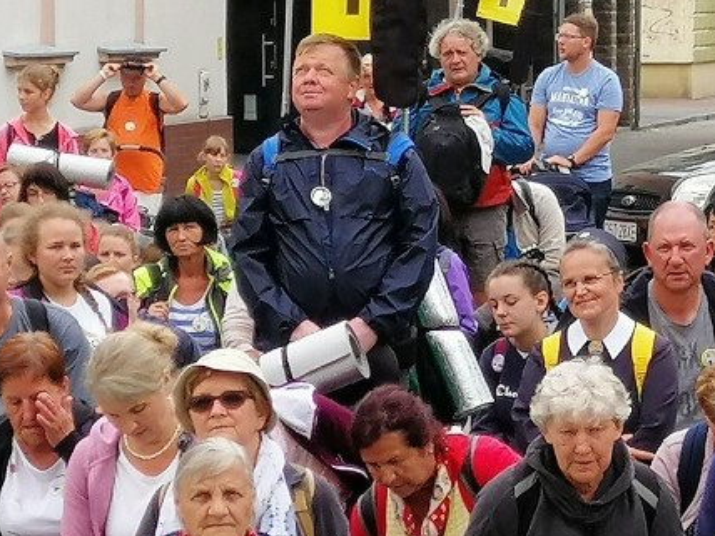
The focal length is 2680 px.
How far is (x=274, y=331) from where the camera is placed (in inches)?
364

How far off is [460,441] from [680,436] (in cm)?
87

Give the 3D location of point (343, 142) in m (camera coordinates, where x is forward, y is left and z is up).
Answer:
(9.28, 0.05, 0.43)

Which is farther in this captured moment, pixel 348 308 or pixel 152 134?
pixel 152 134

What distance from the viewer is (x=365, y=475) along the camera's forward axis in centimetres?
863

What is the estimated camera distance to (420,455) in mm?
7688

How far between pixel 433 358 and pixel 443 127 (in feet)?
10.3

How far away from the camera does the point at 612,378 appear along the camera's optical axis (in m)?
7.31

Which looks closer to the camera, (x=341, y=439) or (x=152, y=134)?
(x=341, y=439)

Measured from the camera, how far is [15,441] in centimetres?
835

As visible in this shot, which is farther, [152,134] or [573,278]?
[152,134]

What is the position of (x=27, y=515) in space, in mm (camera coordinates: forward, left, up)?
(8281, 1023, -767)

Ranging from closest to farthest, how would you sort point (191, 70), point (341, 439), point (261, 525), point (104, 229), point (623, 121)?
point (261, 525) → point (341, 439) → point (104, 229) → point (191, 70) → point (623, 121)

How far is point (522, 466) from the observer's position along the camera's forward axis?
7.38 meters

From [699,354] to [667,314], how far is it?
0.74ft

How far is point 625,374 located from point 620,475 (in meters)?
2.05

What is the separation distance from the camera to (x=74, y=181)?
1473 centimetres

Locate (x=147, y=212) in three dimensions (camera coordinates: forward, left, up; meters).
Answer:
(18.60, 1.45, 0.38)

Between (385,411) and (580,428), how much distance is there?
71 centimetres

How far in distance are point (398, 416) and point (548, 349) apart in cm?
187

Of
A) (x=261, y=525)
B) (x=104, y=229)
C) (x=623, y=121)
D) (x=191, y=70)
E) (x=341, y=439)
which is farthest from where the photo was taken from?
(x=623, y=121)

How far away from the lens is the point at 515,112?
43.1 feet

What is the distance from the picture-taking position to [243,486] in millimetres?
6402
